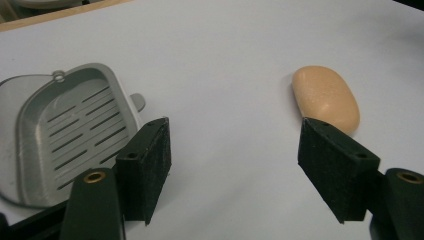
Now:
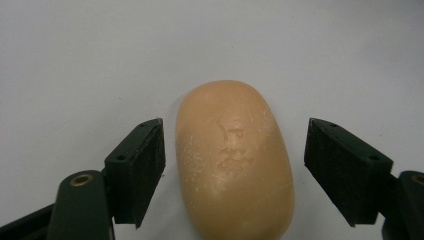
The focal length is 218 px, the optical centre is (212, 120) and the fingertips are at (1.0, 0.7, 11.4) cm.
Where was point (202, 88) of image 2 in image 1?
[303, 67]
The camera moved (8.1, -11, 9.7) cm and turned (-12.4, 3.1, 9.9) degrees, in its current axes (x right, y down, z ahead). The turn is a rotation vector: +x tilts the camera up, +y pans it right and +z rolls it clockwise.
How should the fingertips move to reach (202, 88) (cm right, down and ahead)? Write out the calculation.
In image 1: (303, 67)
Lens distortion: small
Corrected for the turn = (303, 67) rotated by (12.4, -3.1, -9.9) degrees = (281, 0)
Parallax in y = 0 − 88 = -88 px
Pixels from centre = 0 − 120 = -120 px
Depth = (focal length × move down − pixels from centre × move ahead) / parallax = (218 × (-11) − (-120) × 9.7) / (-88) = (-2398 − (-1164)) / (-88) = -1234 / (-88) = 14.0 cm
Right of the camera = (x − centre x) × depth / focal length = (202 − 212) × 14.0 / 218 = -0.6 cm
Down from the camera = (y − centre y) × depth / focal length = (88 − 120) × 14.0 / 218 = -2.1 cm
Offset = (right, down, depth) − fingertips = (-0.6, -2.1, 14.0) − (1.0, 0.7, 11.4) = (-1.6, -2.8, 2.6) cm
Between the fingers? no
